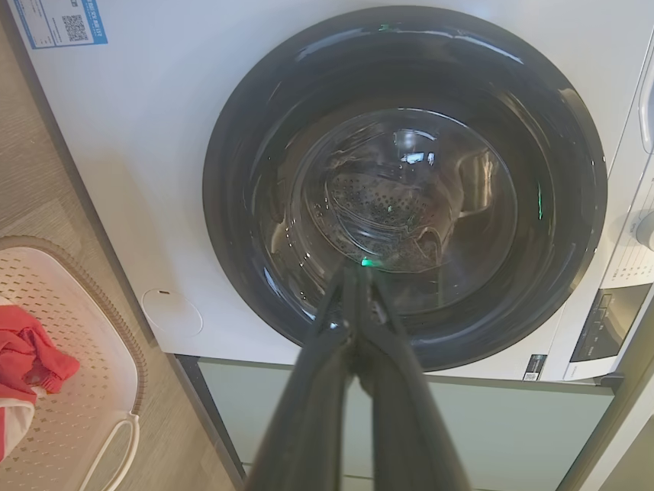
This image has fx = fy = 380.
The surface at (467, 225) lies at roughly 47.0 centimeters from the camera.
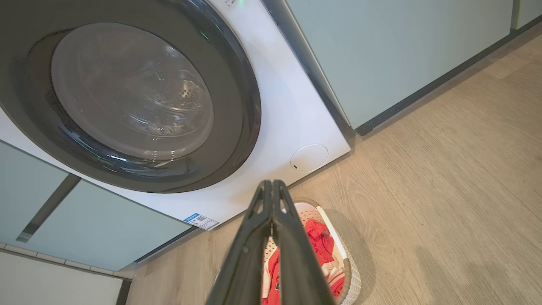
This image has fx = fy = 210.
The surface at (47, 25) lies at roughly 30.0 centimeters from the camera.
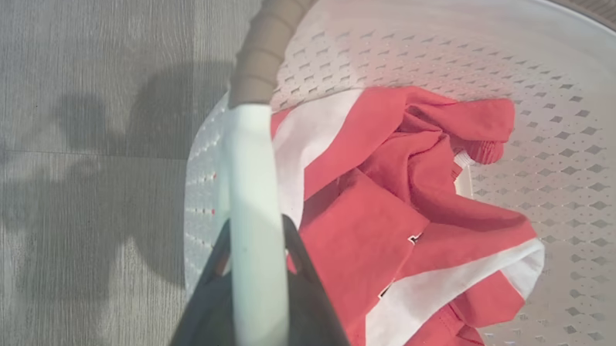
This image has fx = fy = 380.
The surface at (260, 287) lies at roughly 7.1 centimeters from the camera.
